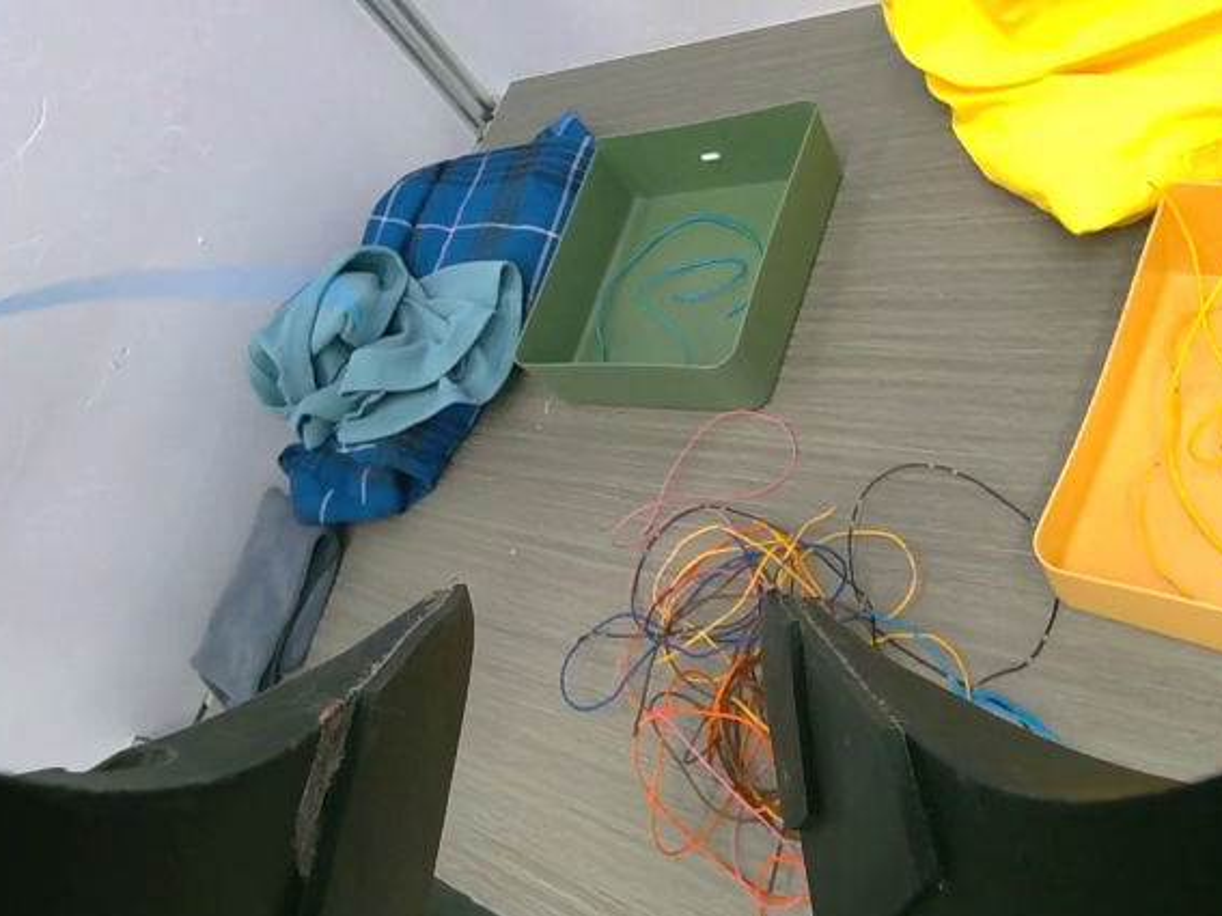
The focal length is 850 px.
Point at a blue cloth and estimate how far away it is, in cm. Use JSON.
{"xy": [373, 350], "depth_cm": 64.9}
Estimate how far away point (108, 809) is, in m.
0.048
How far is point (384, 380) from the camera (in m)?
0.641
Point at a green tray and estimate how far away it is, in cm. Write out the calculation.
Pixel: (632, 324)
Edge pixels: (634, 403), (726, 120)
Size in pixels = √((726 - 634)² + (403 - 120)²) = 298 px
Real size ≈ 21.1 cm
Distance = focal length · real size / size in pixels = 850 · 21.1 / 298 = 60.2 cm
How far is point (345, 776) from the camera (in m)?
0.087
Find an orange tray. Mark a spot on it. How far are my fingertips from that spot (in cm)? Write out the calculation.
Where the fingertips would meet: pixel (616, 618), depth ≈ 14.9 cm
Orange tray: pixel (1126, 554), depth ≈ 40.0 cm
Forward = object depth - fingertip depth = 40.0 - 14.9 = 25.1 cm
Right of the fingertips ≈ 23.8 cm
Down from the fingertips ≈ 0.0 cm
Straight-line distance = √(forward² + right² + down²) = √(25.1² + 23.8² + 0.0²) = 34.6 cm
